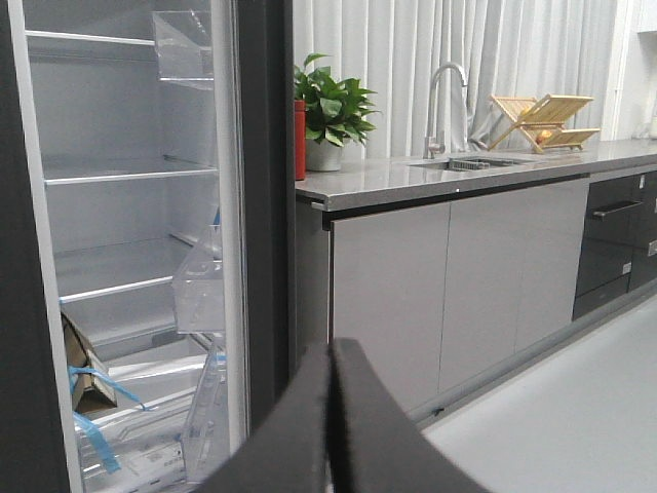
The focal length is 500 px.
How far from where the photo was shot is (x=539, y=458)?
1.62 m

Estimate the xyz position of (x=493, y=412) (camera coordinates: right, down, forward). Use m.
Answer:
(0.580, 0.636, 1.825)

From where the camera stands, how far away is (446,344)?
1.70 metres

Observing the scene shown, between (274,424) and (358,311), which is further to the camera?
(358,311)

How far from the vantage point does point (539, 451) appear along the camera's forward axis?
5.407 ft

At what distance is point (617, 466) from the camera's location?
1.59 metres

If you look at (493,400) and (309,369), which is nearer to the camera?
(309,369)

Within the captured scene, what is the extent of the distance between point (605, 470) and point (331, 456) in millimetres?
1842

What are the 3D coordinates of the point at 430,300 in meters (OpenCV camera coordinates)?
(0.312, 0.205, 1.597)

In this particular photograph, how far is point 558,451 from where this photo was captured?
165.1 cm

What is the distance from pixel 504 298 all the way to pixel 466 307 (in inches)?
9.19

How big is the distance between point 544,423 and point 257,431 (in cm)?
196.6

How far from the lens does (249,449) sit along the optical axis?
0.238 ft

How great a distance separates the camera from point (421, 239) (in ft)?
4.99

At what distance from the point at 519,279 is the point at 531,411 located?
47.7 centimetres

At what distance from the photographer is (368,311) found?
1.41 metres

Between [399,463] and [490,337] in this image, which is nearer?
[399,463]
